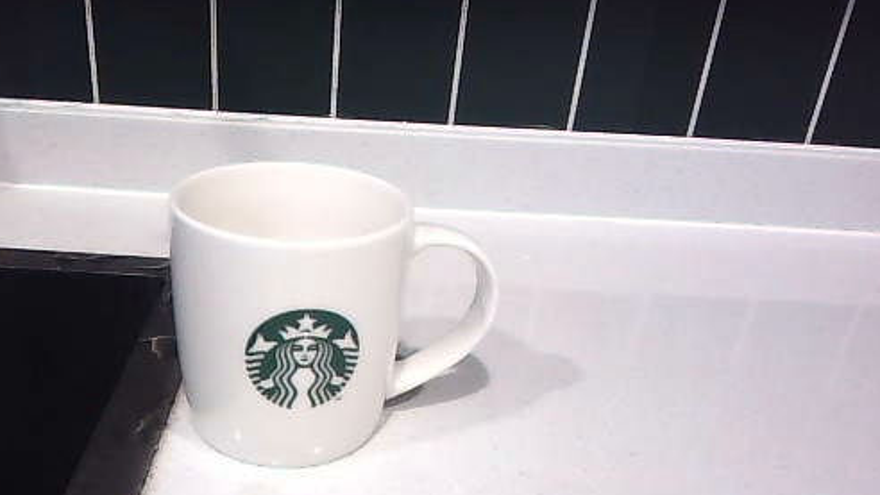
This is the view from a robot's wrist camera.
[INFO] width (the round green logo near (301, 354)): 4 cm
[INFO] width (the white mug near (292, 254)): 12 cm
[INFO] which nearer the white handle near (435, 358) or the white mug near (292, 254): the white mug
